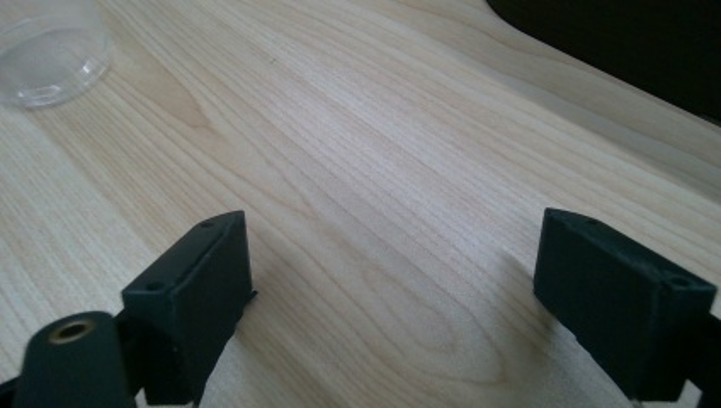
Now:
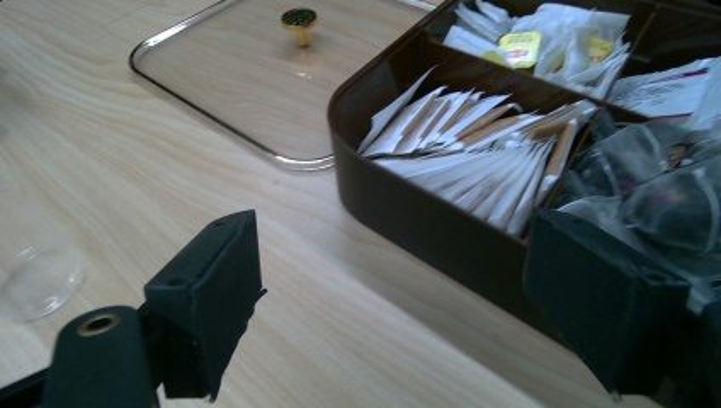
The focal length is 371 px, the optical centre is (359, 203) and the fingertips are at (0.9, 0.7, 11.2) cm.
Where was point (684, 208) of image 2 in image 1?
out of view
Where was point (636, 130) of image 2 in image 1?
out of view
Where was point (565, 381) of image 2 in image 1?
out of view
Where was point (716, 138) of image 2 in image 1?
out of view
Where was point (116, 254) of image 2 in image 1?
[156, 41]
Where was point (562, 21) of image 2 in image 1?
out of view
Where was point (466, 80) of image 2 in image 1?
out of view
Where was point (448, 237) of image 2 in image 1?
out of view
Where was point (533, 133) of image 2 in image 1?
out of view
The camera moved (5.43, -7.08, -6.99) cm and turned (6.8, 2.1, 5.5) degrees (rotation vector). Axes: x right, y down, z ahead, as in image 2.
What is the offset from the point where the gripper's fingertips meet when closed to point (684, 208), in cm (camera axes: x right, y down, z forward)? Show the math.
Match in image 1: out of view, so can't triangulate
Depth ≈ 15.2 cm
Right of the camera = (x - centre x) * depth / focal length = (684 - 359) * 15.2 / 371 = 13.3 cm
Down from the camera = (y - centre y) * depth / focal length = (208 - 203) * 15.2 / 371 = 0.2 cm
Offset = (right, down, depth) - fingertips = (13.3, 0.2, 15.2) - (0.9, 0.7, 11.2) = (12.4, -0.5, 4.0) cm
Would closing now pinch that exact spot? no
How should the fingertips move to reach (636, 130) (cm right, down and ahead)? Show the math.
Match in image 1: out of view, so can't triangulate
Depth ≈ 18.5 cm
Right of the camera ≈ 14.0 cm
Down from the camera ≈ -3.7 cm
Offset = (right, down, depth) - fingertips = (14.0, -3.7, 18.5) - (0.9, 0.7, 11.2) = (13.1, -4.4, 7.3) cm
Would closing now pinch that exact spot? no
